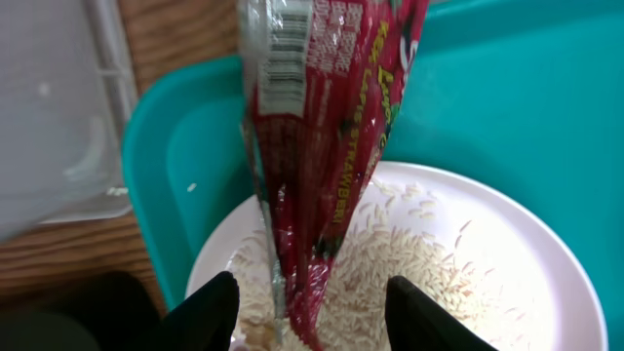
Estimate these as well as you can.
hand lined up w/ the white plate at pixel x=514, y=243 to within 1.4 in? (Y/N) N.
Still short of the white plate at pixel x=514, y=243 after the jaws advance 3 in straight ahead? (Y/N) N.
